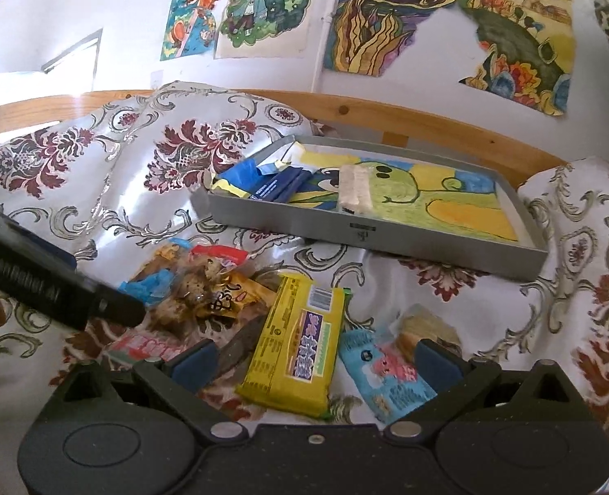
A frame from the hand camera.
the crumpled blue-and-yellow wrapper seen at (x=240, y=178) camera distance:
0.36 m
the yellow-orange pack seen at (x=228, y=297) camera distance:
0.25 m
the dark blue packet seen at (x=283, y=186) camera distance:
0.36 m
